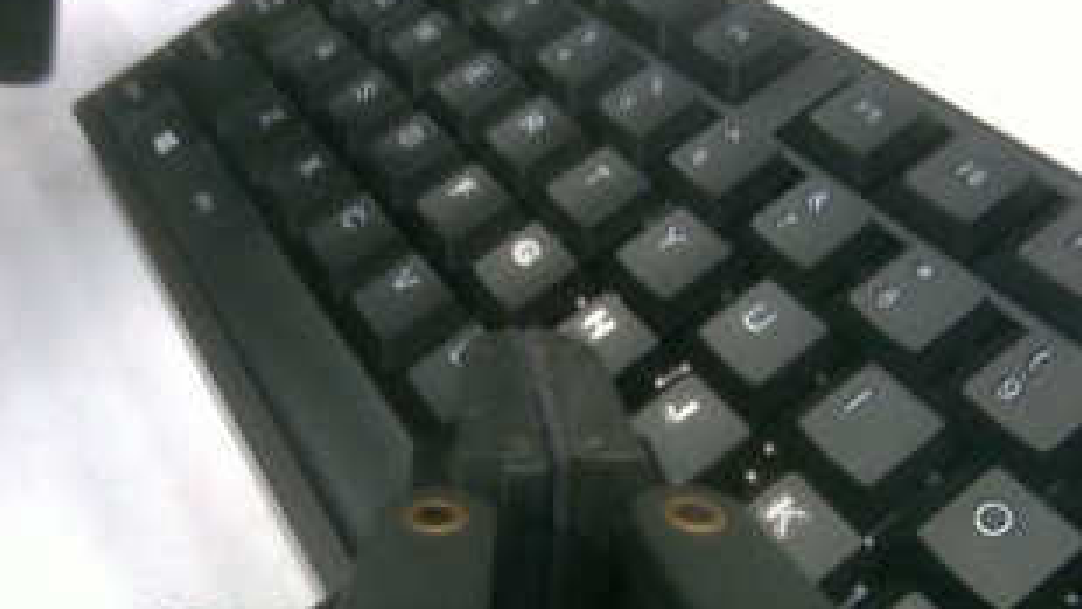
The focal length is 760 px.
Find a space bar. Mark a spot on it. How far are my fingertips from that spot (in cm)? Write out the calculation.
Where the fingertips would meet: at (514, 383), depth ≈ 11.2 cm
Space bar: at (344, 435), depth ≈ 12.1 cm
Ahead = object depth - fingertip depth = 12.1 - 11.2 = 0.9 cm
Right of the fingertips ≈ -2.6 cm
Down from the fingertips ≈ 0.9 cm
Distance = sqrt(ahead^2 + right^2 + down^2) = sqrt(0.9^2 + (-2.6)^2 + 0.9^2) = 2.9 cm
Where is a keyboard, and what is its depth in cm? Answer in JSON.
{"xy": [498, 127], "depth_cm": 14.3}
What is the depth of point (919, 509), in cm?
9.5
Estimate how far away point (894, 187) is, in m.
0.118
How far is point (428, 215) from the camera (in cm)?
13.7
